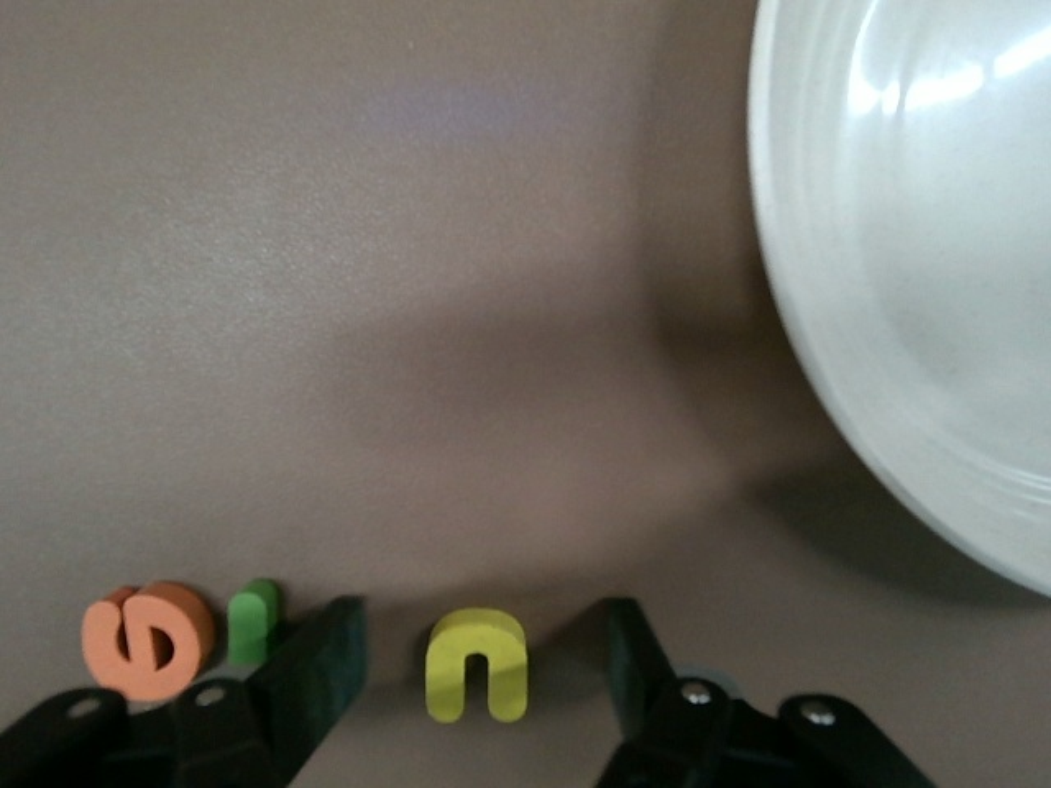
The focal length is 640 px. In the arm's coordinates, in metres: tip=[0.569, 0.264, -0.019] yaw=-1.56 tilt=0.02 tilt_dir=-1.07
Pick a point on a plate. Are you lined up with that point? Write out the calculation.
Plate: at (899, 114)
Where the gripper would land: (487, 627)
Error right in the image ≈ 0.088 m
Error up in the image ≈ 0.120 m
Image right, in the arm's axes = (cos(yaw), sin(yaw)) = (cos(-1.56), sin(-1.56)) = (0.011, -1.000)
Image up, in the arm's axes = (-sin(yaw), cos(yaw)) = (1.000, 0.011)
Move = error right × image right + error up × image up = 0.088 × (0.011, -1.000) + 0.120 × (1.000, 0.011) = (0.121, -0.087) m
Target = tip + move = (0.569, 0.264) + (0.121, -0.087) = (0.690, 0.177) m
Length of the move = √(0.121² + (-0.087)²) = 0.149 m
Lined up (within 0.02 m)? 0.149 ≥ 0.02, so no
